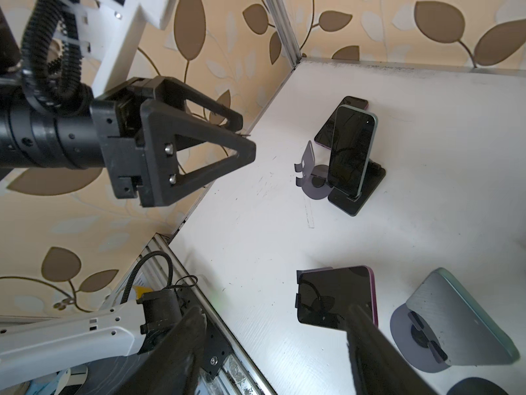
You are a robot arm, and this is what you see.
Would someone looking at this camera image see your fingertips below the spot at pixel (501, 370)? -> No.
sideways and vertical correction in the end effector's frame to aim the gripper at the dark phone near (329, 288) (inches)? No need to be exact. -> Aligning the claw with the dark phone near (329, 288) in the gripper's own frame takes 3 inches to the right and 6 inches down.
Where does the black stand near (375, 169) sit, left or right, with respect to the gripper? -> Hmm, right.
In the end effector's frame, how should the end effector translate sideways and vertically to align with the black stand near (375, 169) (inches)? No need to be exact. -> The gripper should go 8 inches to the right and 3 inches down.
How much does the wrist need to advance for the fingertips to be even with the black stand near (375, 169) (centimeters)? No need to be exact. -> About 37 centimeters along the axis.
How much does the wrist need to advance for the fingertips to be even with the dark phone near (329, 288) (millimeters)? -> 151 millimeters or so.
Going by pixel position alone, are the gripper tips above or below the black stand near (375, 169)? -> The gripper tips appear below the black stand near (375, 169) in the photo.
